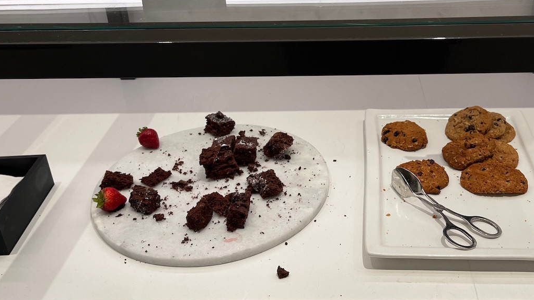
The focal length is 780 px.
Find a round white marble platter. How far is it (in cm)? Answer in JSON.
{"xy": [215, 234], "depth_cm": 98.1}
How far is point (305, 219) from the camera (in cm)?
100.8
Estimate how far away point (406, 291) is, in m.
0.93
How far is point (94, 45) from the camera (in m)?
0.67
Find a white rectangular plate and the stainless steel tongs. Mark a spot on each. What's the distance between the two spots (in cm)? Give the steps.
White rectangular plate: pixel (506, 211), depth ≈ 100.2 cm
Stainless steel tongs: pixel (417, 191), depth ≈ 102.1 cm
Gap in the image plane ≈ 11.5 cm
Depth gap = 102.1 − 100.2 = 1.9 cm
Straight-line distance = √(gap in the image plane² + depth gap²) = √(11.5² + 1.9²) = 11.7 cm
